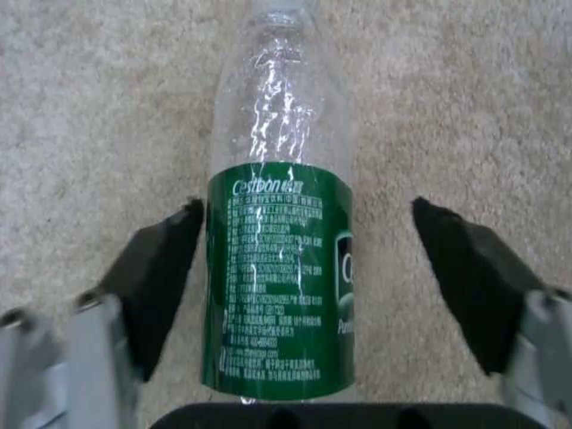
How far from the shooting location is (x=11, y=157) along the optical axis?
5.73 inches

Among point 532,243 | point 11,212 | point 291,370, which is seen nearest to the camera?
point 291,370

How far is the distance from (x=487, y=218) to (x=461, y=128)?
0.04 m

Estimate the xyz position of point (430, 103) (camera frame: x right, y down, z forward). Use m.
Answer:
(0.090, -0.052, 0.180)

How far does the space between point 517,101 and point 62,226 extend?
276 millimetres

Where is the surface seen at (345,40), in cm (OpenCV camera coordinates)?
(3.6, -8.1, 17.7)

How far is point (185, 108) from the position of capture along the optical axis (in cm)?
16.0

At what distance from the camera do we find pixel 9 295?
140mm

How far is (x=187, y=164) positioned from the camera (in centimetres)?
15.7

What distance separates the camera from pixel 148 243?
3.53 inches

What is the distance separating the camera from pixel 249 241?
100mm

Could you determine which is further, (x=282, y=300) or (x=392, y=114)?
(x=392, y=114)

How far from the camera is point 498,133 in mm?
184

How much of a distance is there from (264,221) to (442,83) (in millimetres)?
150

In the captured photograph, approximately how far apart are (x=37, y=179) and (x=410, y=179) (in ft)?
0.67

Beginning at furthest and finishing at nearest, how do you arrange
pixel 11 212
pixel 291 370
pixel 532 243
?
1. pixel 532 243
2. pixel 11 212
3. pixel 291 370

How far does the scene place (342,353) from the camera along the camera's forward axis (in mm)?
104

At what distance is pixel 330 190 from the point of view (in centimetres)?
10.9

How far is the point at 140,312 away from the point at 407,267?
142mm

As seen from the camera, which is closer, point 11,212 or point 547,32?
point 11,212

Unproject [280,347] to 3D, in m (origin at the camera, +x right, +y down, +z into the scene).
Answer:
(-0.002, 0.032, 0.093)

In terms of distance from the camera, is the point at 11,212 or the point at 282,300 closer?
the point at 282,300

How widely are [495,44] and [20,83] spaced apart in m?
0.28
